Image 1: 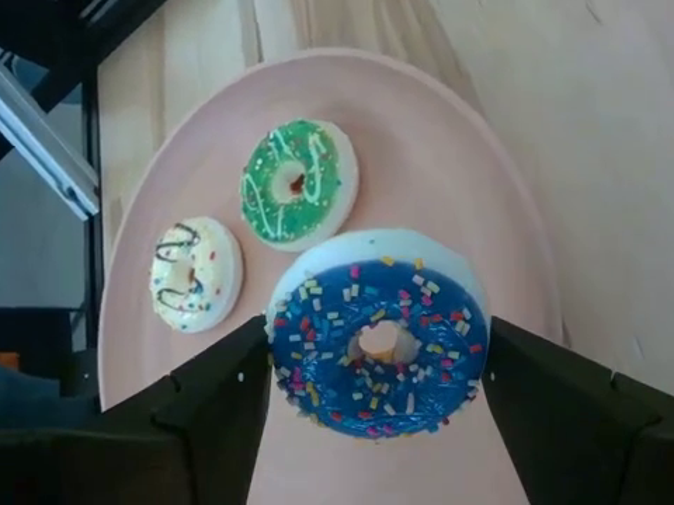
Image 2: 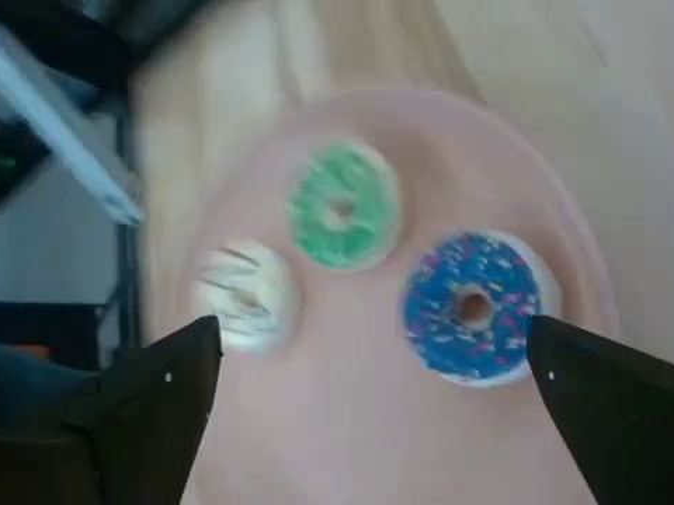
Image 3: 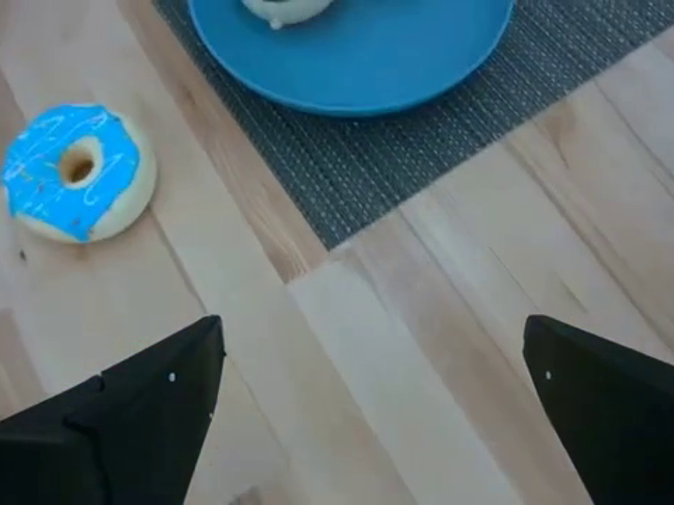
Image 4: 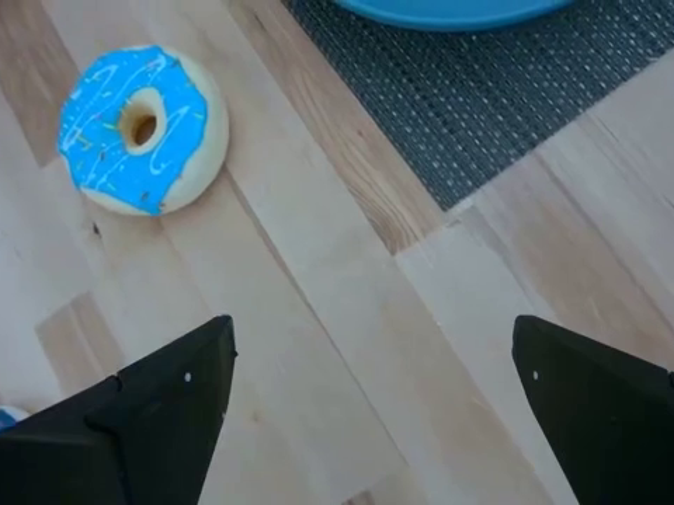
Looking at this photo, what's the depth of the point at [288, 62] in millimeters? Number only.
229
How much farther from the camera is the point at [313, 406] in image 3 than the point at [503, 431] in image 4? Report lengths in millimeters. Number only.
43
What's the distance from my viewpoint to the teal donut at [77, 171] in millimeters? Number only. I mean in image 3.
257
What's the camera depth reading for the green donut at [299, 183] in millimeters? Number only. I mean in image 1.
164
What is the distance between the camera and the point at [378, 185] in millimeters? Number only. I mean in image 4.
213
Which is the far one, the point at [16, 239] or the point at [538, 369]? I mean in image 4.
point at [16, 239]
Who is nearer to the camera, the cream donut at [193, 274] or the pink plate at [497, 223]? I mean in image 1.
pink plate
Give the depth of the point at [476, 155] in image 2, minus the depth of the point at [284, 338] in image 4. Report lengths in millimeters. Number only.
-45
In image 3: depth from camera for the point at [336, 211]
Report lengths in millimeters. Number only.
266
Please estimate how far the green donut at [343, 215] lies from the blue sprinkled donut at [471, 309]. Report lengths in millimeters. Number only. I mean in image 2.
60
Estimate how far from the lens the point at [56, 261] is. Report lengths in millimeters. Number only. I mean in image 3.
259
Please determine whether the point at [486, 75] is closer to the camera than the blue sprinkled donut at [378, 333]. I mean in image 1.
No
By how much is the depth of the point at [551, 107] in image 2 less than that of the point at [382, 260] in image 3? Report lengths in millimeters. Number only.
100
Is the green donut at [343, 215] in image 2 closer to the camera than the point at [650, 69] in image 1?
No
